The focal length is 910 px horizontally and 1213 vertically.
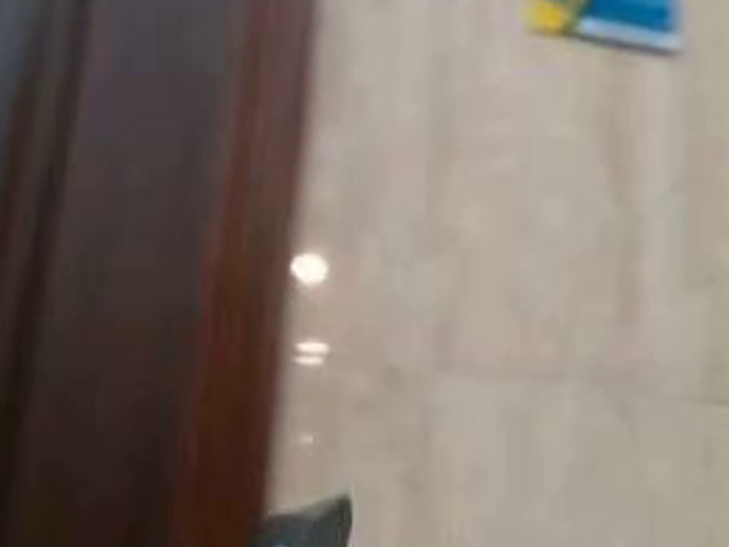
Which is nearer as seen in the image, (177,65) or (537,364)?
(537,364)

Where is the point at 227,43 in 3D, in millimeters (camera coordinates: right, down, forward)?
(-100, -130, 700)

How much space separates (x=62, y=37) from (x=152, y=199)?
0.423ft

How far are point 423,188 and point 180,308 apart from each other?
7.63 inches

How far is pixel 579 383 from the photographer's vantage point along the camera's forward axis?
2.029ft

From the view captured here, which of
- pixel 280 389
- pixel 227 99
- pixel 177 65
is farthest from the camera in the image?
pixel 177 65

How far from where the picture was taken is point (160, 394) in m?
0.695

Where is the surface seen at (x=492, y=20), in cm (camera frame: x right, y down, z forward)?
(9.8, -14.6, 68.5)

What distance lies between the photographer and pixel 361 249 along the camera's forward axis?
63.6 centimetres

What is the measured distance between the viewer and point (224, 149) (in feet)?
2.172

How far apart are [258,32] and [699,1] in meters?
0.349

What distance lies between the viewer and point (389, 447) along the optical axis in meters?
0.604

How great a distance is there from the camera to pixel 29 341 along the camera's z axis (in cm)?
71.3

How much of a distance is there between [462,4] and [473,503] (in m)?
0.283

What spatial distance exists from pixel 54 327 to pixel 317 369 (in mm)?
217

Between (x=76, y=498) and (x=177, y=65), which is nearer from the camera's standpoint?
(x=76, y=498)

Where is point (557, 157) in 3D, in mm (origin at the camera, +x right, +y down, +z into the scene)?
(143, -65, 660)

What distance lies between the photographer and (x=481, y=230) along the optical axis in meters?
0.643

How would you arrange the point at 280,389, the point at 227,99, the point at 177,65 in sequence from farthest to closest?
the point at 177,65 → the point at 227,99 → the point at 280,389

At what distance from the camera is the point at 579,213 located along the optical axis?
0.650m

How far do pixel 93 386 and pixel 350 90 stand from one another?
0.806ft

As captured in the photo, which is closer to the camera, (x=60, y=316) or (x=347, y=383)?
(x=347, y=383)

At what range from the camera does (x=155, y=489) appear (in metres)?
0.678
